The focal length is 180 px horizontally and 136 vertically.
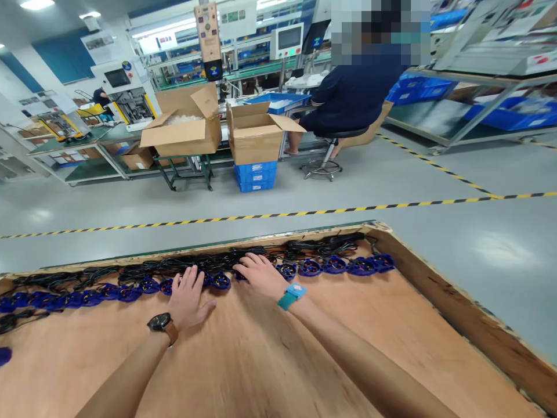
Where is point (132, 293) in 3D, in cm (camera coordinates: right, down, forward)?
(-38.0, 31.8, 39.8)

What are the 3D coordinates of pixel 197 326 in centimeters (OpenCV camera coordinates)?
(-18.3, 38.3, 41.2)

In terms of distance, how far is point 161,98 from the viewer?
136.7 centimetres

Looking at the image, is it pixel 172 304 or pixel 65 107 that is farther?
pixel 65 107

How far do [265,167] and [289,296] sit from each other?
1.564 meters

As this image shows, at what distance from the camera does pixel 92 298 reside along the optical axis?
358 millimetres

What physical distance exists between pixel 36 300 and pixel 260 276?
68.4 centimetres

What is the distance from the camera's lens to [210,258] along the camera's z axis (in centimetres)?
52.3

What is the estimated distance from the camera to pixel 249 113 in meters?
1.662

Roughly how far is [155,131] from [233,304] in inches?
61.59

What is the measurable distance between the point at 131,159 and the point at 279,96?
1932mm

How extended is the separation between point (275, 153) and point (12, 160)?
13.644ft

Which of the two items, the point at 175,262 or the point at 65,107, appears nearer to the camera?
the point at 175,262

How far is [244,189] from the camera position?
202.0 cm

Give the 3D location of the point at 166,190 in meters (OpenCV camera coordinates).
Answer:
(-1.280, -0.304, 1.917)

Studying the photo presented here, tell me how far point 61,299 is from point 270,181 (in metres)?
1.884

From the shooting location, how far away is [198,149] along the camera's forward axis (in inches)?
56.87

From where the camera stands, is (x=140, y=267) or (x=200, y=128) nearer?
(x=140, y=267)

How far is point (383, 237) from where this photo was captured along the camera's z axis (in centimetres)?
67.0

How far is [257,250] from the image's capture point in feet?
1.875

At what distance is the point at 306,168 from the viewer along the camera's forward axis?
239.7 centimetres
